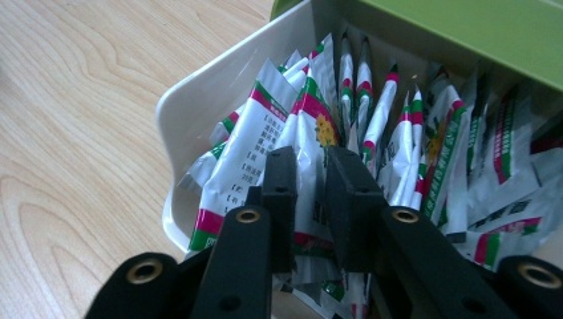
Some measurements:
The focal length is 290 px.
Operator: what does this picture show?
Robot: A black two-finger gripper reaching into a white container packed with small white, green and magenta packets.
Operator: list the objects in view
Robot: A white box full of small printed packets, a green lid or panel, a light wood-grain surface and black gripper fingers.
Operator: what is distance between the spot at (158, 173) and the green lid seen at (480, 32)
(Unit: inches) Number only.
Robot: 7.7
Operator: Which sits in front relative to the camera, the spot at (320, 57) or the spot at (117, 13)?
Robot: spot at (320, 57)
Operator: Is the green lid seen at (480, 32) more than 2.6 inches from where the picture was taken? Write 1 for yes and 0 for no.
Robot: 1
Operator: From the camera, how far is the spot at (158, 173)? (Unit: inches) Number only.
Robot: 8.0
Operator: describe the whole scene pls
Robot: A white open container with rounded corners sits on a light wood-grain surface, filled with many slim packets printed in white, green and magenta. A green panel is at the top right, along the container's far side. Black gripper fingers come up from the bottom of the frame, over the packets.
